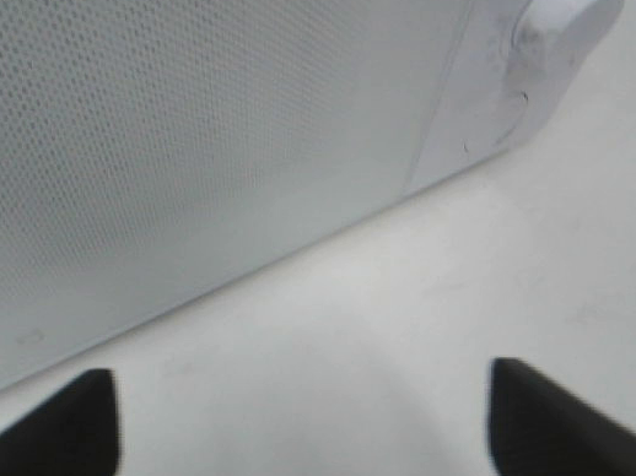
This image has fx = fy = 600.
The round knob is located 20.1 centimeters from the end effector's fingertips.
